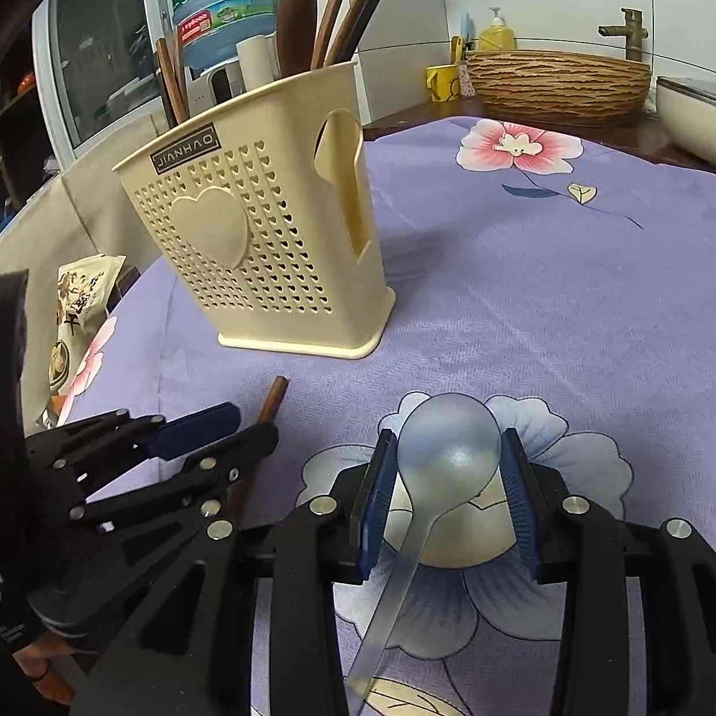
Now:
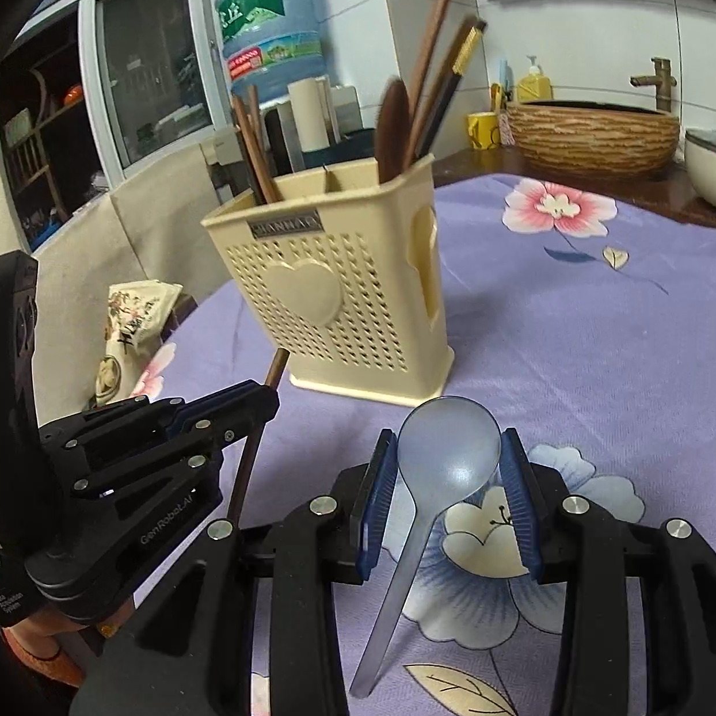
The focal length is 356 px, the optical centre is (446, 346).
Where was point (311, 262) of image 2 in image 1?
[213, 189]
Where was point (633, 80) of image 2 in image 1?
[601, 30]
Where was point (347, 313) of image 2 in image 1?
[257, 248]
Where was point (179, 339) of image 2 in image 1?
[120, 313]
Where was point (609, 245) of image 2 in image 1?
[574, 181]
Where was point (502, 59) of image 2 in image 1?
[463, 13]
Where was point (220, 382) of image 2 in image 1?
[155, 351]
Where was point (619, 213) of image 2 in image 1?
[584, 151]
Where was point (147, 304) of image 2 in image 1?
[92, 280]
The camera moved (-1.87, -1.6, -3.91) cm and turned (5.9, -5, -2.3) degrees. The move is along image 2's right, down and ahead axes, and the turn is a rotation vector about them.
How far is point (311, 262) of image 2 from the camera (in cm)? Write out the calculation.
In image 1: (213, 189)
Lens distortion: too large to triangulate
Estimated depth ≈ 17.7 cm
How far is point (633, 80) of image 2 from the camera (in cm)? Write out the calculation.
In image 1: (601, 30)
Lens distortion: too large to triangulate
Estimated depth ≈ 55.6 cm
